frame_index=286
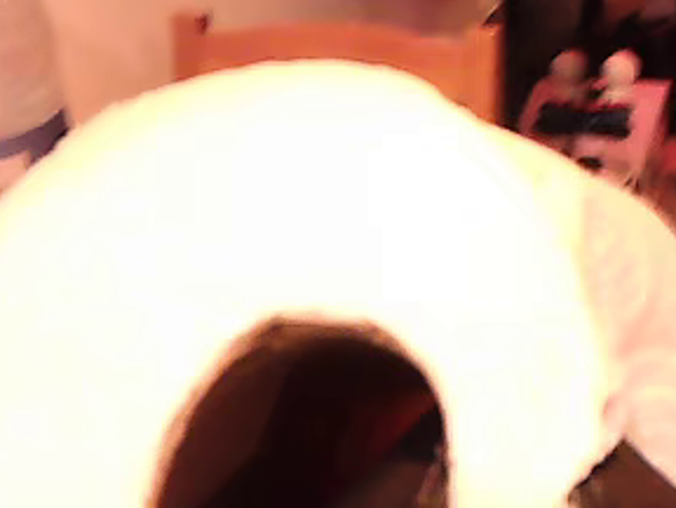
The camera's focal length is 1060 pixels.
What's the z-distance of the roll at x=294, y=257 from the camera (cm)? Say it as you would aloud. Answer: ten centimetres
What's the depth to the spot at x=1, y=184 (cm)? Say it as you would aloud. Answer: seventy-six centimetres
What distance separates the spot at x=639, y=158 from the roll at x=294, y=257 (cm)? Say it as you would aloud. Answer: two hundred twenty centimetres
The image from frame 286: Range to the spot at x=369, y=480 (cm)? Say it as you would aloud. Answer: eleven centimetres
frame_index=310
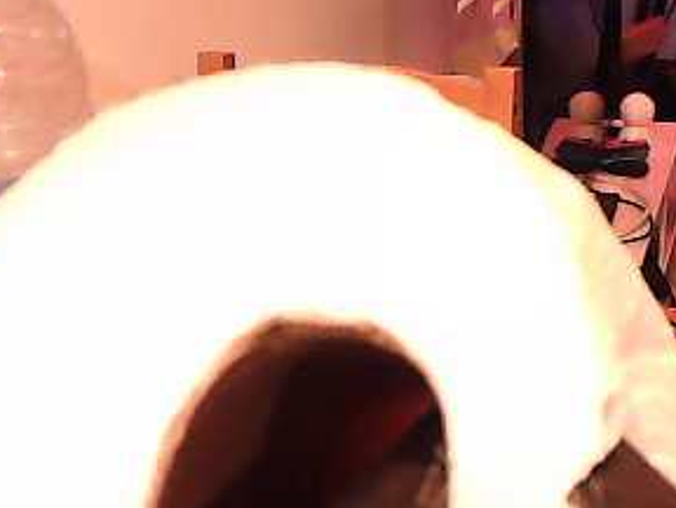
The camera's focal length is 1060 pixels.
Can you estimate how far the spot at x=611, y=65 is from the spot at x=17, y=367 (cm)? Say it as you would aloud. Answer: two hundred eighty-seven centimetres
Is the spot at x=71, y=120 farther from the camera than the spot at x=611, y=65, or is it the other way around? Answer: the spot at x=611, y=65
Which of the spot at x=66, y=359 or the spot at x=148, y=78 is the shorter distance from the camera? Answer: the spot at x=66, y=359
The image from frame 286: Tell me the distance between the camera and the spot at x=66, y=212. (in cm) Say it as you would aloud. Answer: ten centimetres
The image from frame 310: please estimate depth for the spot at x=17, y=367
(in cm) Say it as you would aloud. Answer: ten centimetres
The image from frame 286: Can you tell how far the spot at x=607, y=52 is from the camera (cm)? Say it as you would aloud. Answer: two hundred eighty-one centimetres
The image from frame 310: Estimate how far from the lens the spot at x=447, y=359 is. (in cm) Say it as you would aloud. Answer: eleven centimetres
